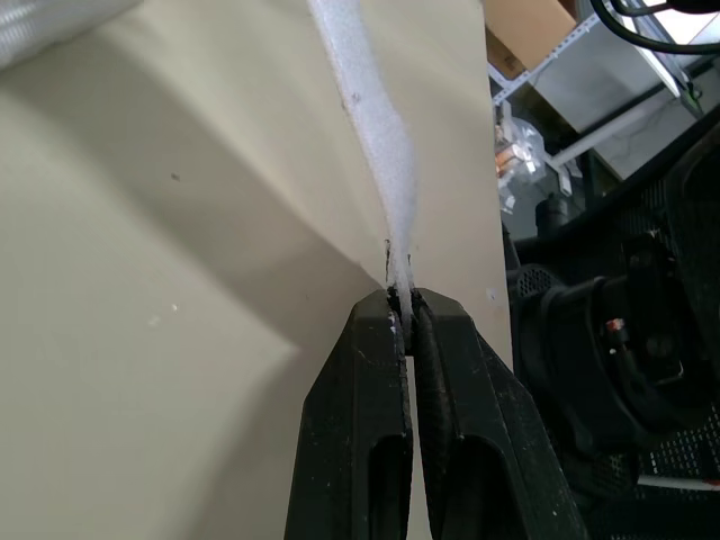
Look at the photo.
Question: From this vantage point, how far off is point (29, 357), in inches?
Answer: 2.4

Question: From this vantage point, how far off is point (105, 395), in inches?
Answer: 2.6

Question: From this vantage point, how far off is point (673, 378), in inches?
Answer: 5.9

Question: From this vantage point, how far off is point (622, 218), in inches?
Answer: 18.2

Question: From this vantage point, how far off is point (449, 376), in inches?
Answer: 2.7

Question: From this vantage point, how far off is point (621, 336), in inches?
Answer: 6.4

